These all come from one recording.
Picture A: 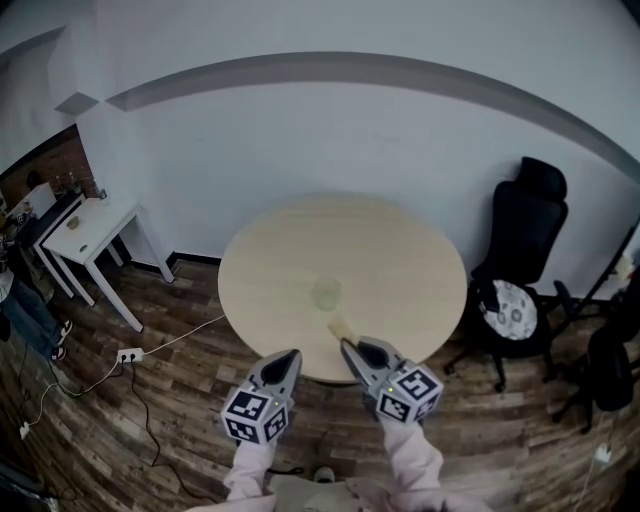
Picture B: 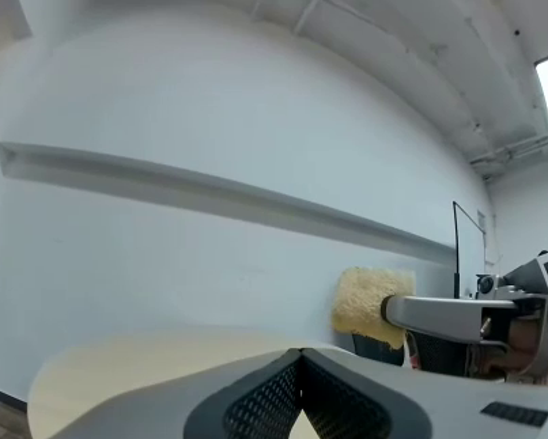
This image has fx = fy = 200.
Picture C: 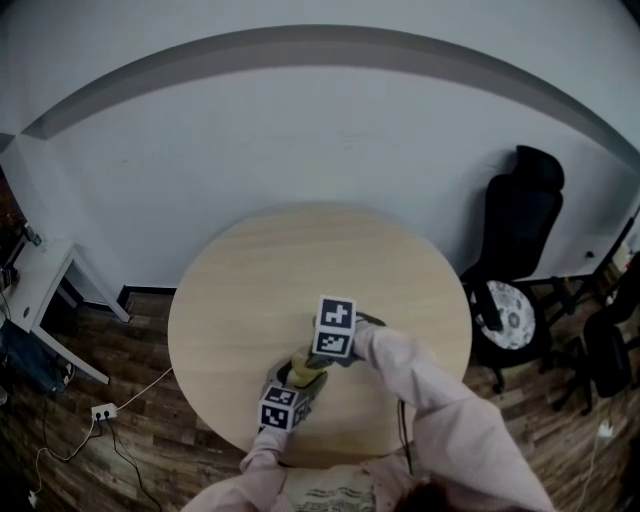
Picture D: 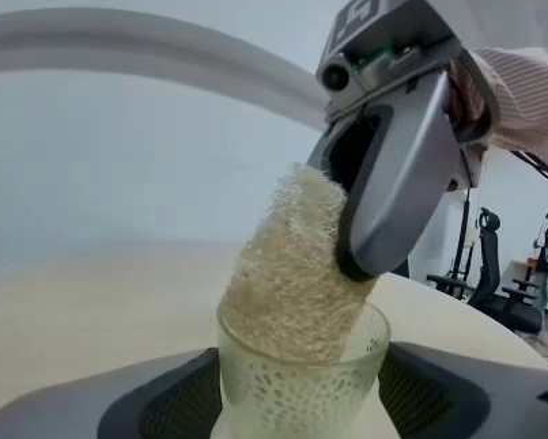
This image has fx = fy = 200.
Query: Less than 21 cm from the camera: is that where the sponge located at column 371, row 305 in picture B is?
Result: Yes
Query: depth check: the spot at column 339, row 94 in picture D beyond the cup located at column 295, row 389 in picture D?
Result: Yes
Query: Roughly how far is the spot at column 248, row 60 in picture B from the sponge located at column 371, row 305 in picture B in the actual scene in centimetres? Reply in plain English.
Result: roughly 152.2 cm
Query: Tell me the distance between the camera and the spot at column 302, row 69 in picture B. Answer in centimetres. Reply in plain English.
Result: It's roughly 131.1 cm from the lens.
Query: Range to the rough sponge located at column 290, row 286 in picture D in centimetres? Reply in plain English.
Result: 8.1 cm.
